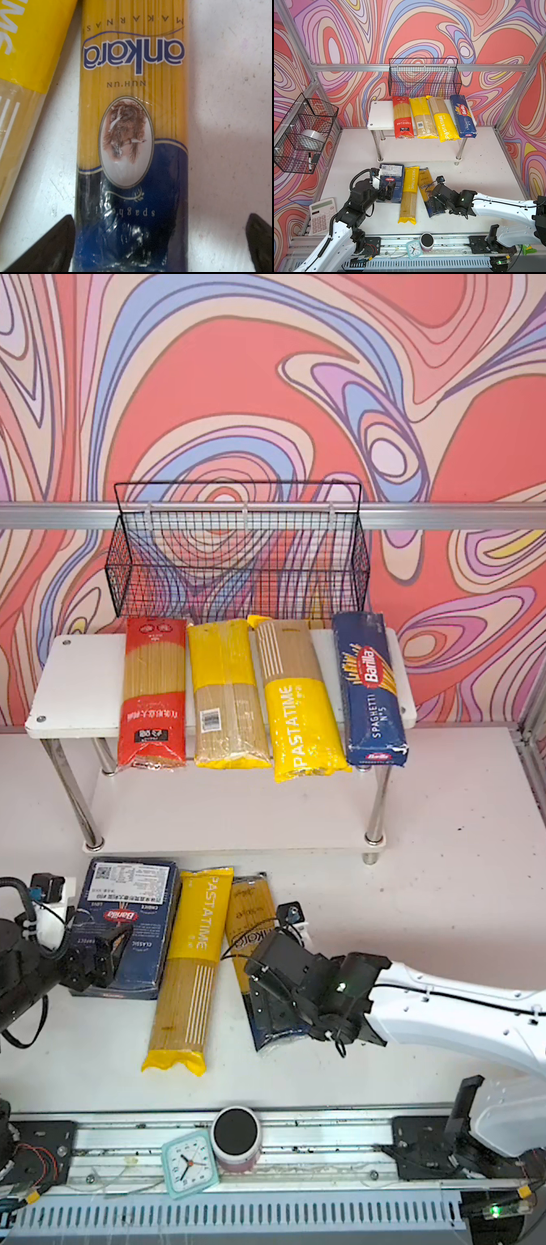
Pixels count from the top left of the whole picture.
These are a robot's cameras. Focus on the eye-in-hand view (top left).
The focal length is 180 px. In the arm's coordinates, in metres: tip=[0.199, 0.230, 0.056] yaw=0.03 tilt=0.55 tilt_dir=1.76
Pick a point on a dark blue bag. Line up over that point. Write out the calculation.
Dark blue bag: pixel (133, 72)
Spot straight below the gripper: (163, 212)
Gap right in the image ≈ -0.021 m
Gap up in the image ≈ 0.083 m
Image right, in the arm's axes = (cos(yaw), sin(yaw)) = (cos(0.03), sin(0.03)) = (1.000, 0.030)
Image up, in the arm's axes = (-sin(yaw), cos(yaw)) = (-0.030, 1.000)
Move = gap right * image right + gap up * image up = -0.021 * (1.000, 0.030) + 0.083 * (-0.030, 1.000) = (-0.023, 0.082) m
New position = tip + move = (0.199, 0.230) + (-0.023, 0.082) = (0.176, 0.312) m
Length of the move = sqrt((-0.023)^2 + 0.082^2) = 0.085 m
Already lined up (within 0.02 m)? 0.085 >= 0.02, so no
